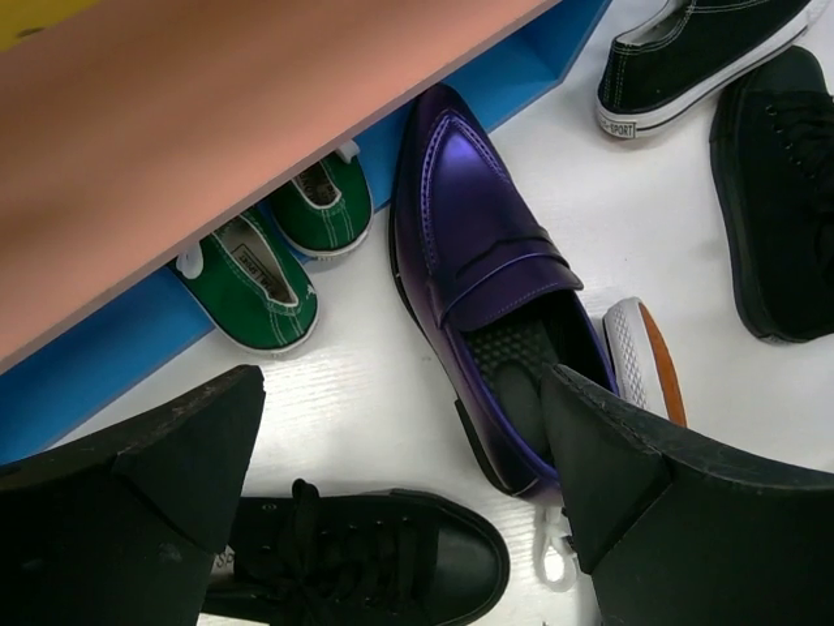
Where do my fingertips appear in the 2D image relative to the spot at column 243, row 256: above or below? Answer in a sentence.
In the 2D image, the fingertips are below the spot at column 243, row 256.
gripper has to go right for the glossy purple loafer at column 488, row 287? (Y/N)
Y.
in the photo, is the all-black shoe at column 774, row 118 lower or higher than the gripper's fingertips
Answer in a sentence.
The all-black shoe at column 774, row 118 is higher in the photo.
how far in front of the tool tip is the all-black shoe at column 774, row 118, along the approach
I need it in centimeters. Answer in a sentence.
The remaining forward travel before the fingers are even with the all-black shoe at column 774, row 118 is 28.9 cm.
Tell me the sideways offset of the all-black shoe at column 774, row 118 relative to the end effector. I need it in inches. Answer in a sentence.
Relative to the jaws, the side-to-side position of the all-black shoe at column 774, row 118 is 11.2 in to the right.
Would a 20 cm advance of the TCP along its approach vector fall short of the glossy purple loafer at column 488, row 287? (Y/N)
N.
